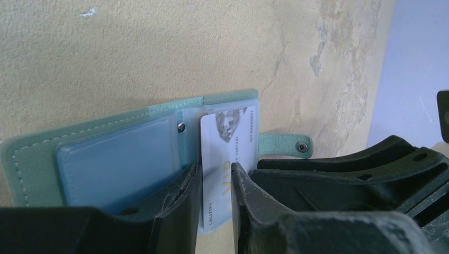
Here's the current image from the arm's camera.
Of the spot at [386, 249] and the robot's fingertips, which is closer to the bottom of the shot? The spot at [386, 249] is nearer the bottom of the shot than the robot's fingertips.
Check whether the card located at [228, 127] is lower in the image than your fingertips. No.
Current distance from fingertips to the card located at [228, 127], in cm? It measures 3 cm.
